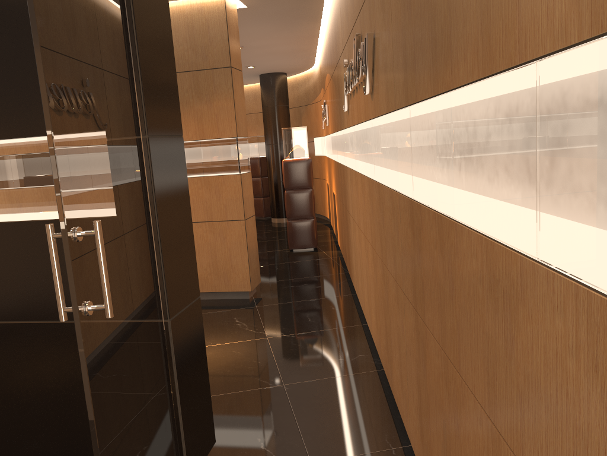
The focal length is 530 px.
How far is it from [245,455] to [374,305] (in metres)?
1.52

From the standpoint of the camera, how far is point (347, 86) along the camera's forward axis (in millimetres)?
4485

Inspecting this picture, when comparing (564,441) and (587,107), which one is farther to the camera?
(564,441)

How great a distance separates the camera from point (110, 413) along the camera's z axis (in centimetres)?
182

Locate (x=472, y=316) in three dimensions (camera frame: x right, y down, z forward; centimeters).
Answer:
(50, 26, 155)

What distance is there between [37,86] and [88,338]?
1.39m

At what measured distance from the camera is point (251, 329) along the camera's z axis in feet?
16.7

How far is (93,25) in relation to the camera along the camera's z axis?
6.30ft

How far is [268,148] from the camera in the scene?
11.8 m

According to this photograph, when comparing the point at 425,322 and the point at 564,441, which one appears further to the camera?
the point at 425,322

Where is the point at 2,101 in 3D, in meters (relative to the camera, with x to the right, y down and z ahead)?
(-1.43, -0.60, 2.50)

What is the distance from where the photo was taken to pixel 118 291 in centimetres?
198

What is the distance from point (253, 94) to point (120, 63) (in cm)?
1157

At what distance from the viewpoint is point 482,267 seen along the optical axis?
143cm

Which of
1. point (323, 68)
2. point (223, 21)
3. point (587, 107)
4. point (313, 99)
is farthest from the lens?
point (313, 99)

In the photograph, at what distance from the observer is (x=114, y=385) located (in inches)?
73.5

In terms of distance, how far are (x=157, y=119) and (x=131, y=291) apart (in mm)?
862

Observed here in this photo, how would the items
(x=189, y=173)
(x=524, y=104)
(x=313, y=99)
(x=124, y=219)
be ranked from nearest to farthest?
(x=524, y=104), (x=124, y=219), (x=189, y=173), (x=313, y=99)

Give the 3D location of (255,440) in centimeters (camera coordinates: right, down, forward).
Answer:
(-29, 127, 314)

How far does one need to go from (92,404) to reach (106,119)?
1.02m

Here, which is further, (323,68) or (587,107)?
(323,68)

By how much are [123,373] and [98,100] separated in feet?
3.31

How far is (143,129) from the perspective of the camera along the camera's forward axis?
7.86ft
